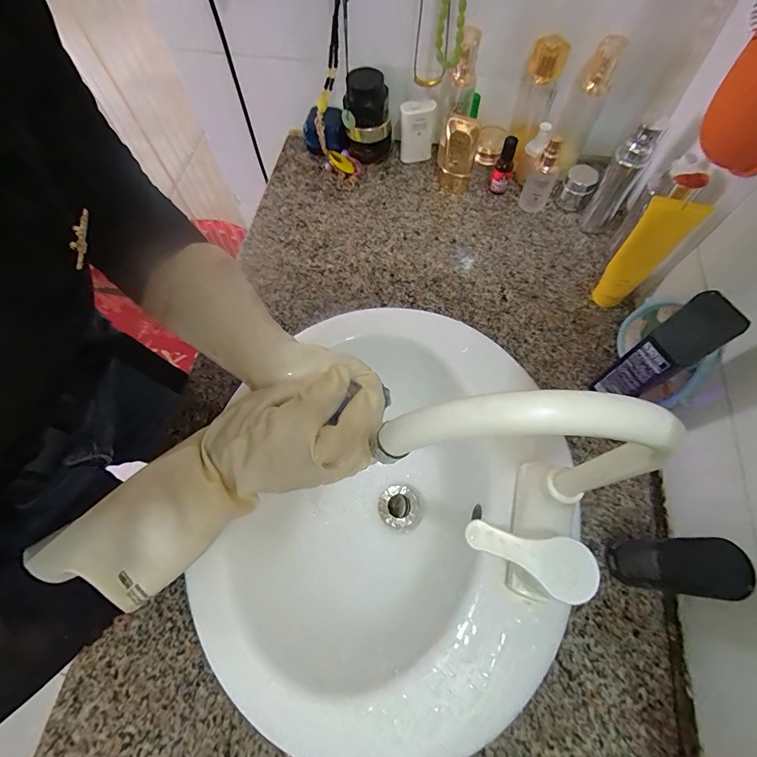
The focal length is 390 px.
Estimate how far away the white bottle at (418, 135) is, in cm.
65.1
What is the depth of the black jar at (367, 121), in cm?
64.0
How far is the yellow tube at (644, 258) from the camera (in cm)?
49.3
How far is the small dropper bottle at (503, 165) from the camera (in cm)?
61.7
